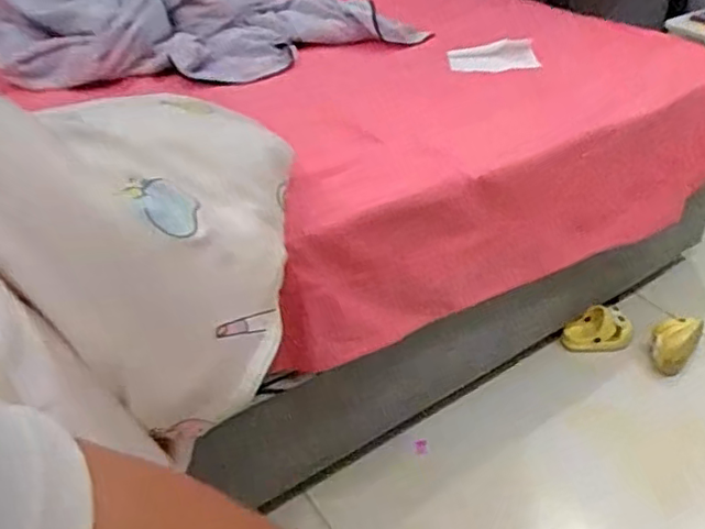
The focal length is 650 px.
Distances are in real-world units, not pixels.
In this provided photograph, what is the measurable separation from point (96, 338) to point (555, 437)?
73.6 cm

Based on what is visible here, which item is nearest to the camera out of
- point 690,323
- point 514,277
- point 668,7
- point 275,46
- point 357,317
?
point 357,317

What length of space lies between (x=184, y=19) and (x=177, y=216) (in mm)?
750

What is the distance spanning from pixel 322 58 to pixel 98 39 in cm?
39.8

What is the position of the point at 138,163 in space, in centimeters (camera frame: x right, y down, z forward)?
(-19.2, -9.1, 64.8)

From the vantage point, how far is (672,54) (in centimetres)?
113.6

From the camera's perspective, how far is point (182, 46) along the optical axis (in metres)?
1.206

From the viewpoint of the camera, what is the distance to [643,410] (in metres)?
1.052

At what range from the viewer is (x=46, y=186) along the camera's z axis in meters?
0.590

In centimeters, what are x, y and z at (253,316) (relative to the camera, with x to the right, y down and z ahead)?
(-8.7, 4.9, 61.6)

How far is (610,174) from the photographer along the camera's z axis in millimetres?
992

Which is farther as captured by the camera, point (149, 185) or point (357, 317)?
point (357, 317)

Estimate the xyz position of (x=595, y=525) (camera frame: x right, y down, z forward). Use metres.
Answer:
(0.354, 0.382, 0.884)

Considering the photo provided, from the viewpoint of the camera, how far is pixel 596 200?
1004 millimetres

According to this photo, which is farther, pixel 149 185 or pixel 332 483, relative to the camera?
pixel 332 483

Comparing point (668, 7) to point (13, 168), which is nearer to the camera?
point (13, 168)

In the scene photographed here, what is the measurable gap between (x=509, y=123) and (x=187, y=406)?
778 mm

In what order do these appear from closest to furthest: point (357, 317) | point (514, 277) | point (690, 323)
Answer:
point (357, 317)
point (514, 277)
point (690, 323)

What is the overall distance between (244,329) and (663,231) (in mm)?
828

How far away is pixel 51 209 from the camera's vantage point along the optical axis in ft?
1.930

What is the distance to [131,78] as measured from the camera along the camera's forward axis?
1.135 m

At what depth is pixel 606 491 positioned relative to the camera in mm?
936

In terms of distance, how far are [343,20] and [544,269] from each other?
64.3 cm
